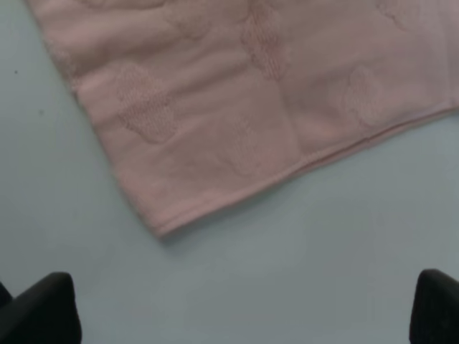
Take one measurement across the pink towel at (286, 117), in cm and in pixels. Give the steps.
Actual size ≈ 22.8 cm
Opposite edges: (90, 117), (437, 117)
Size in pixels = 437 − 90 = 347 px
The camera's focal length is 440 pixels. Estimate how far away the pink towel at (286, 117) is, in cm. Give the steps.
Depth = focal length × actual size ÷ size in pixels = 440 × 22.8 ÷ 347 = 28.9 cm
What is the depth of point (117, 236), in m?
0.292
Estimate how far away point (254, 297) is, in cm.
31.3
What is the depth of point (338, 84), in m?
0.283
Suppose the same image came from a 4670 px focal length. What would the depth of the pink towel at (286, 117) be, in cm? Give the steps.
Depth = focal length × actual size ÷ size in pixels = 4670 × 22.8 ÷ 347 = 306.8 cm
